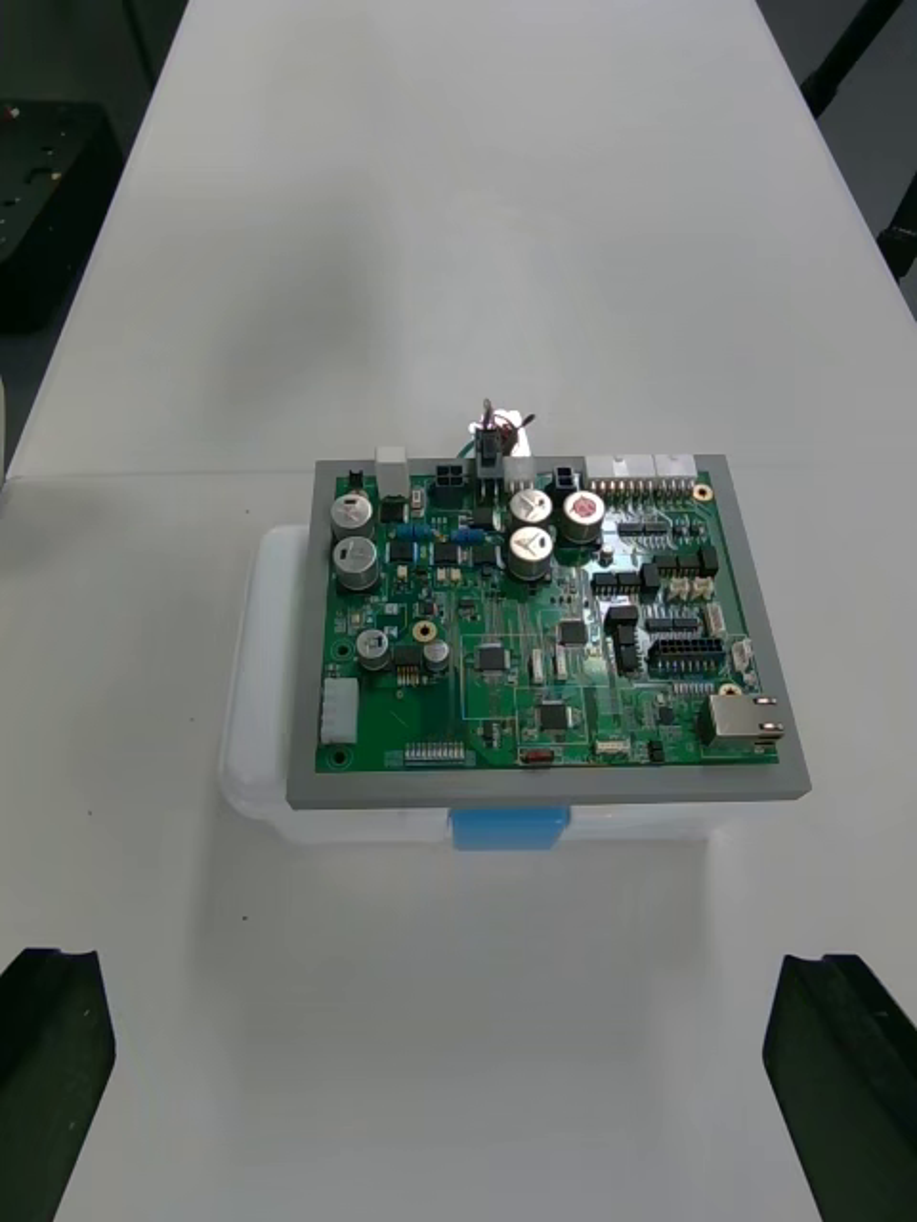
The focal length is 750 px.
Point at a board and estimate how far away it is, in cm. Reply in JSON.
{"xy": [635, 642], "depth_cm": 29.7}
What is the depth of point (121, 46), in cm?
250.1
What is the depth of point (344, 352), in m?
0.607
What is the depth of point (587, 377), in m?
0.590
